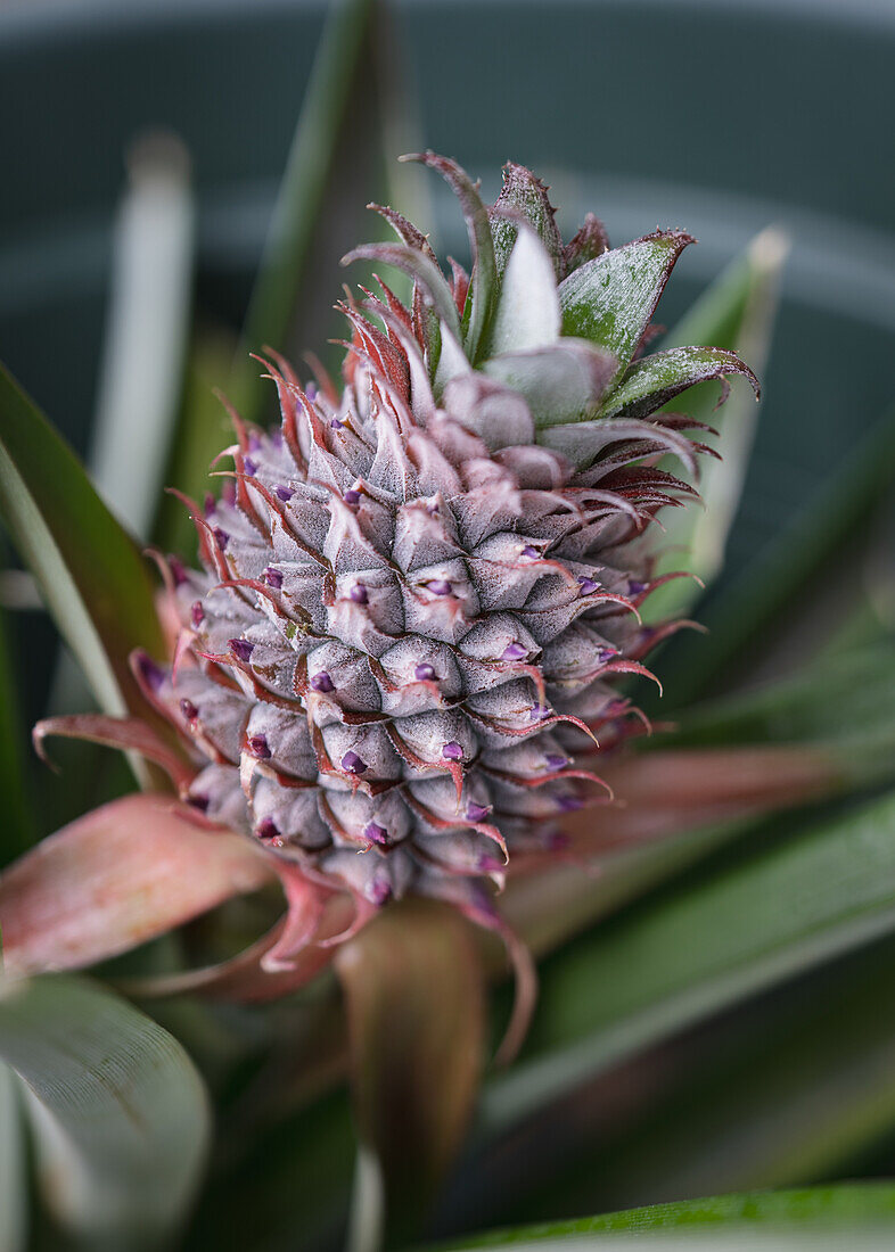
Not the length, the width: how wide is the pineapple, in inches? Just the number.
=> 2.2
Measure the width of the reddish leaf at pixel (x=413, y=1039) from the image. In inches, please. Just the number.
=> 0.7
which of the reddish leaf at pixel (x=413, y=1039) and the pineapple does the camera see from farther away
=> reddish leaf
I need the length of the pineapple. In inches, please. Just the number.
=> 3.8
